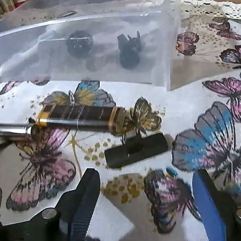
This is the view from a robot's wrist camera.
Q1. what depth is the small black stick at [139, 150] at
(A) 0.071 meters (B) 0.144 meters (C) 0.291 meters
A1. B

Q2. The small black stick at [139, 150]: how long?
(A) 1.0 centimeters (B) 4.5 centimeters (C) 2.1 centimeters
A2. B

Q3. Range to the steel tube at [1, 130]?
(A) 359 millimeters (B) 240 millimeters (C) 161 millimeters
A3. C

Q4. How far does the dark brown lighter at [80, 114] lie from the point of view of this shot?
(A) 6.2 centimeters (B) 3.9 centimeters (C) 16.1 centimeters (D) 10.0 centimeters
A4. C

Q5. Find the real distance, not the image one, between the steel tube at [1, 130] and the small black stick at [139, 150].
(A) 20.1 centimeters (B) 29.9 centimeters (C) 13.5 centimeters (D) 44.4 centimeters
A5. C

